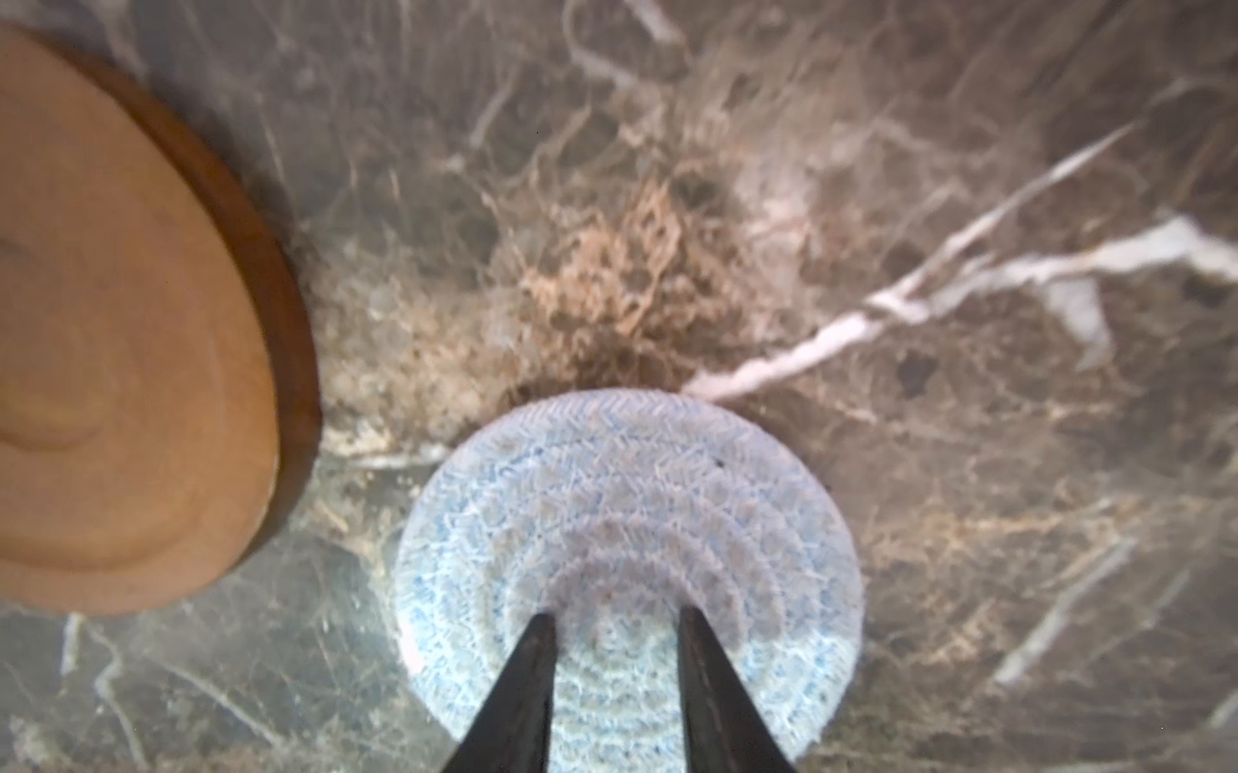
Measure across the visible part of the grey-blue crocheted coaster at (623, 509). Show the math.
Actual span: about 10.0 cm
Opposite edges: (394, 580), (861, 580)
Span in pixels = 861 - 394 = 467 px
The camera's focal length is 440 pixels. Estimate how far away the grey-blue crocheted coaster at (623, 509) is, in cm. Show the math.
Depth = focal length * actual span / span in pixels = 440 * 10.0 / 467 = 9.4 cm
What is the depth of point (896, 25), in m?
0.07
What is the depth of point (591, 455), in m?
0.09
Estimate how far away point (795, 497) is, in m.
0.09
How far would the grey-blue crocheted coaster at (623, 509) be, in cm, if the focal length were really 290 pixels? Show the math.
Depth = focal length * actual span / span in pixels = 290 * 10.0 / 467 = 6.2 cm
